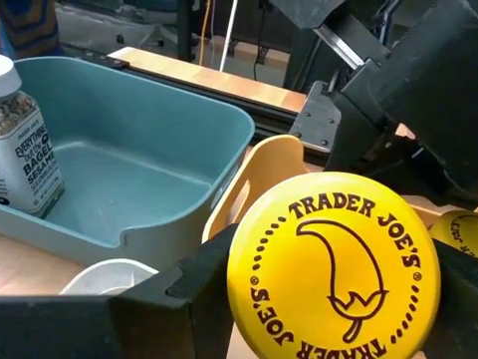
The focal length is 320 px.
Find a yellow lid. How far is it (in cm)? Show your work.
Position in the image: (334, 268)
Edge pixels: (228, 265), (437, 265)
Apparent size = 437 - 228 = 209 px
Physical size ≈ 4.6 cm
Depth = focal length · physical size / apparent size = 320 · 4.6 / 209 = 7.0 cm
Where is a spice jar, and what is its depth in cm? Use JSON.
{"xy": [9, 169], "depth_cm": 20.4}
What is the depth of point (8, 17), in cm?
195.9
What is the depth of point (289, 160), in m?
0.26
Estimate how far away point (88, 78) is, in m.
0.28
